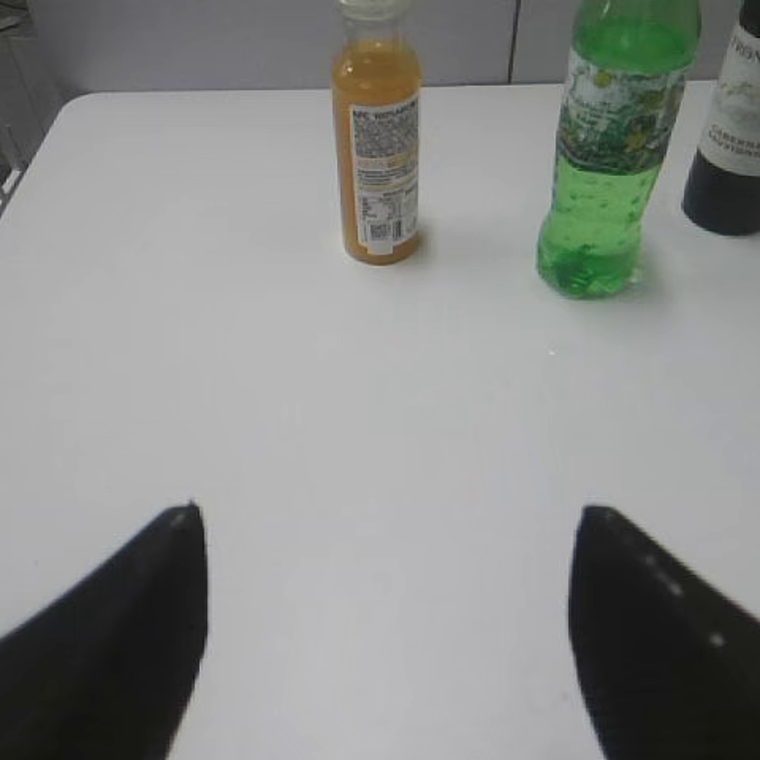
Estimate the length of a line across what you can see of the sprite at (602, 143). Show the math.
Real size ≈ 5.8 cm
Opposite edges: (556, 136), (665, 154)
Size in pixels = √((665 - 556)² + (154 - 136)²) = 110 px
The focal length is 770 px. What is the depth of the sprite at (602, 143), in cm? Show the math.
Distance from the camera = focal length × real size / size in pixels = 770 × 5.8 / 110 = 40.6 cm
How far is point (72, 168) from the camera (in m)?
0.60
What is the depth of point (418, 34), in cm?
64.7
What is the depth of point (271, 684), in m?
0.34
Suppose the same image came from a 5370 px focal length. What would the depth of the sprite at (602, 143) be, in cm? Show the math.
Distance from the camera = focal length × real size / size in pixels = 5370 × 5.8 / 110 = 283.1 cm
